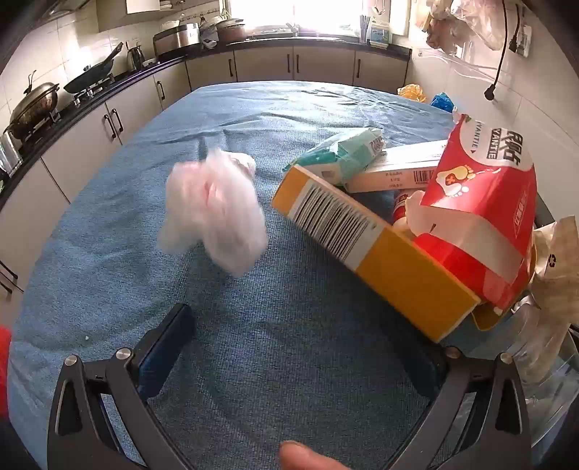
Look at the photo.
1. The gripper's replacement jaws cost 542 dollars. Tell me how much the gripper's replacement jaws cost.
The replacement jaws cost 542 dollars.
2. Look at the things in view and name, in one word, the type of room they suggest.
Kitchen
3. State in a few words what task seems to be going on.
Clearing items off a table
4. How far from the camera would you say the blue cloth at column 290, row 362 is? Reply in plain English.
In this image, the depth of the blue cloth at column 290, row 362 is roughly 96 mm.
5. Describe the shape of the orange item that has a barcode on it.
It is a rectangular box.
